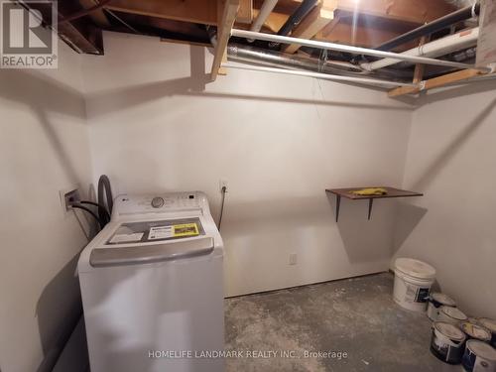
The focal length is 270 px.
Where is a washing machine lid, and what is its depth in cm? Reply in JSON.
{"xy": [153, 242], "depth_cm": 128.3}
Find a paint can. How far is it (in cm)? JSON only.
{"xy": [413, 284], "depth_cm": 202.7}
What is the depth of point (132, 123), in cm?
174.1
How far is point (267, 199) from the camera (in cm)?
209.1
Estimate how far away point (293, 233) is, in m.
2.218
